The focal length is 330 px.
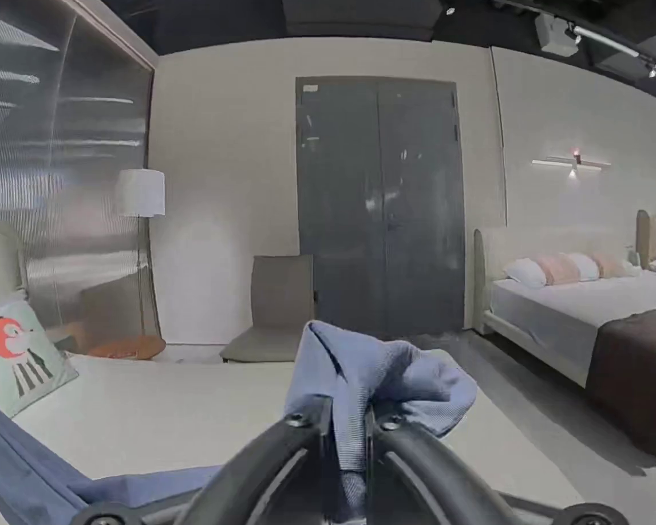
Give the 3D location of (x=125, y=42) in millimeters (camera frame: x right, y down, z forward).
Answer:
(-1708, -1774, 1938)

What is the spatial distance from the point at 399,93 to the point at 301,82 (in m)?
0.87

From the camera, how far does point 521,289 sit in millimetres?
2157

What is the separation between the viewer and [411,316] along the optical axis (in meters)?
2.83

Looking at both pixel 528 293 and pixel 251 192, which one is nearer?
pixel 528 293

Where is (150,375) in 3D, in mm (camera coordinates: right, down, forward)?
(-667, 417, 1059)

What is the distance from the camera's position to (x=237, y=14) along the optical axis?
249.8 cm

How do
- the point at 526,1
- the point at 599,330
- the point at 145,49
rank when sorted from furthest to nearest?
the point at 145,49 > the point at 526,1 > the point at 599,330

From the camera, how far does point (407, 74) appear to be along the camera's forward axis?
2.57m

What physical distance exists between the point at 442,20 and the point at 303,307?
9.950 ft

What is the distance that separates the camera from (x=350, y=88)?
2592 mm

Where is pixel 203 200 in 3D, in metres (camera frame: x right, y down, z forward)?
(-1.083, -0.528, 2.670)

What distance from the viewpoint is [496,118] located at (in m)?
2.60

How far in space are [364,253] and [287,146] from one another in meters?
1.14

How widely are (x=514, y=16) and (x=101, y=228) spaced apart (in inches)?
172.82

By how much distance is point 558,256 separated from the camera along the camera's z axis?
7.504 ft

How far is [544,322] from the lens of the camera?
5.684ft

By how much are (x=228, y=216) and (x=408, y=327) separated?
1.87m

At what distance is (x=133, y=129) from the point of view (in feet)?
7.78

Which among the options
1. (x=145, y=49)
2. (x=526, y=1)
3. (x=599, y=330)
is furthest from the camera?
(x=145, y=49)

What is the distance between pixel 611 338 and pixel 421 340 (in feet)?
5.57

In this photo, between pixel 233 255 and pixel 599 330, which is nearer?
pixel 599 330

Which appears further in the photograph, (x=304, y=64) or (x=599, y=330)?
(x=304, y=64)
